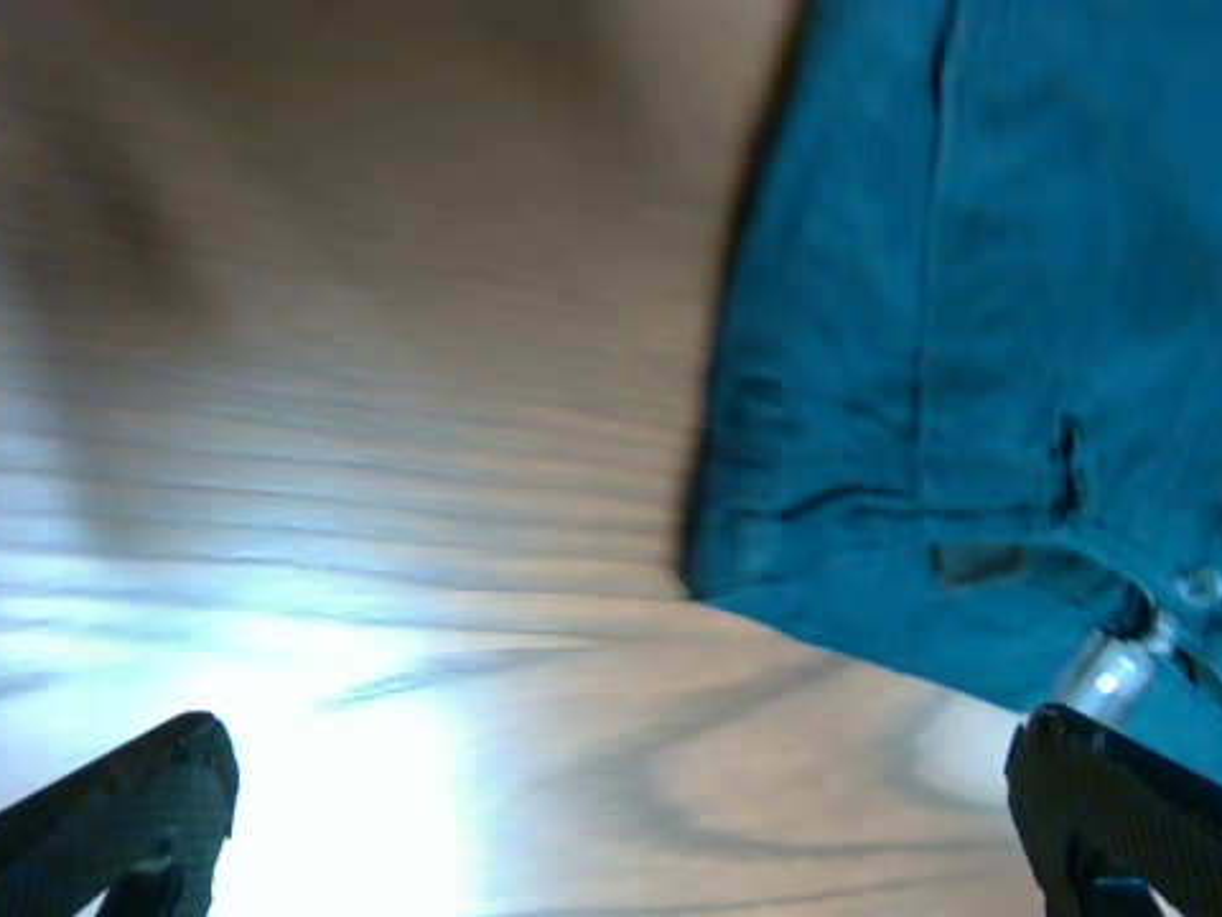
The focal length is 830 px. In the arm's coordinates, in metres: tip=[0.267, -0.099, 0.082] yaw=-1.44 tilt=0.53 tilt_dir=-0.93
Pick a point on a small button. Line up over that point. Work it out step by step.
Small button: at (1205, 587)
Where the gripper would land: (420, 533)
Offset right in the picture ≈ 0.274 m
Offset up in the picture ≈ -0.051 m
Picture right, in the arm's axes = (cos(yaw), sin(yaw)) = (cos(-1.44), sin(-1.44)) = (0.130, -0.991)
Picture up, in the arm's axes = (-sin(yaw), cos(yaw)) = (0.991, 0.130)
Move = offset right × picture right + offset up × picture up = 0.274 × (0.130, -0.991) + (-0.051) × (0.991, 0.130) = (-0.015, -0.278) m
New position = tip + move = (0.267, -0.099) + (-0.015, -0.278) = (0.252, -0.377) m
Distance to move = √((-0.015)² + (-0.278)²) = 0.278 m
Lined up before the move (within 0.02 m)? 0.278 ≥ 0.02, so no
